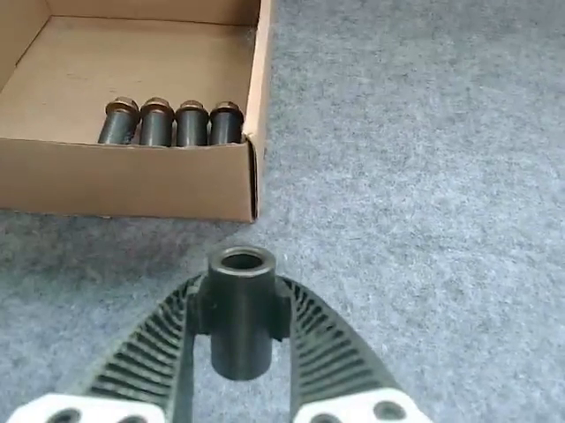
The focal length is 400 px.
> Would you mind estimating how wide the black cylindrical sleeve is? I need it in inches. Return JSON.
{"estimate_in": 0.7}
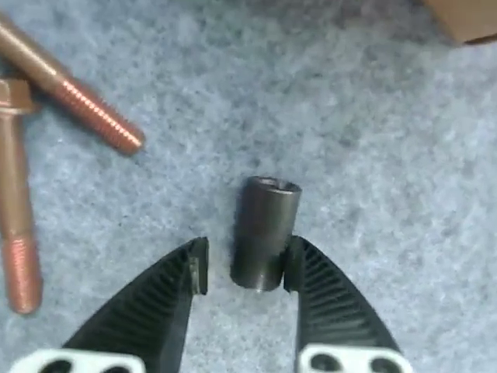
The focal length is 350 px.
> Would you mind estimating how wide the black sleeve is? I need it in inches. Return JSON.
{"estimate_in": 0.8}
